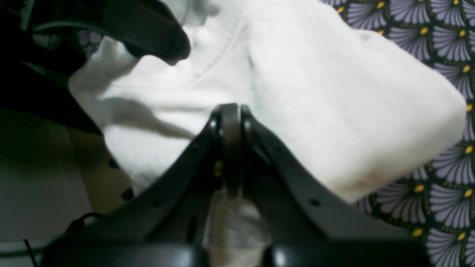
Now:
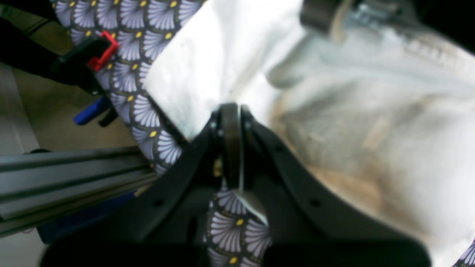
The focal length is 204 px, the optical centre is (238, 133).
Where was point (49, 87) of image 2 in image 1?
[99, 142]
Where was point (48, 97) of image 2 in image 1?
[97, 150]
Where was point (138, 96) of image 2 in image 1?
hidden
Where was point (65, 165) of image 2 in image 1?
hidden
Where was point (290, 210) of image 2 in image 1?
on the gripper
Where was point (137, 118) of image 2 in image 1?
hidden
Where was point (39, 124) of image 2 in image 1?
[88, 174]
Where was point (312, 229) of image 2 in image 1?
on the gripper
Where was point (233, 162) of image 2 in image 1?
on the gripper
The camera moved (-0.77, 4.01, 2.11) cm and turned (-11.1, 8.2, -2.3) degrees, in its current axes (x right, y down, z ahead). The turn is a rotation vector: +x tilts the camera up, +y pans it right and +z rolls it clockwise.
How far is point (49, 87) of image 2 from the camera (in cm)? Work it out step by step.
In image 1: (99, 142)
Lens distortion: small
Corrected for the turn = (99, 142) rotated by (11.1, -8.2, 2.3) degrees = (49, 94)
Shift in y = 94 - 87 = 7 px, too small to triangulate
Depth ≈ 120.7 cm
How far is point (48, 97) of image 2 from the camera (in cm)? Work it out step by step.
In image 1: (97, 150)
Lens distortion: small
Corrected for the turn = (97, 150) rotated by (11.1, -8.2, 2.3) degrees = (48, 103)
Shift in y = 103 - 97 = 6 px, too small to triangulate
Depth ≈ 121.2 cm
